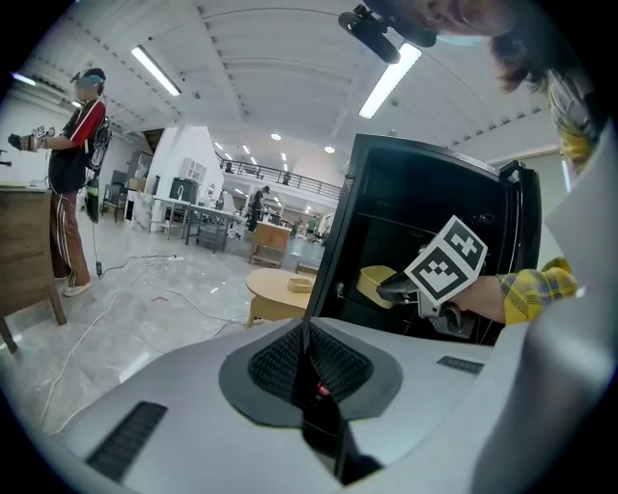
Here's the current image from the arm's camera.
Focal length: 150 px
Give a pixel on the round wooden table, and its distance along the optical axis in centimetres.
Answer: 280,287, 83 cm
